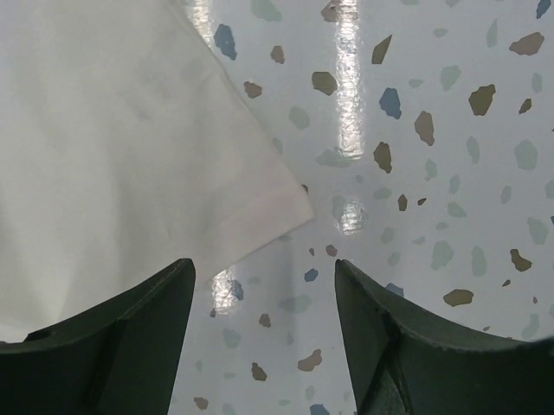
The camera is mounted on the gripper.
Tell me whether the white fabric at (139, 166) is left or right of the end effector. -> left
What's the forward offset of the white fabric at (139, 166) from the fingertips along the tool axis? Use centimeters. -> about 7.2 cm
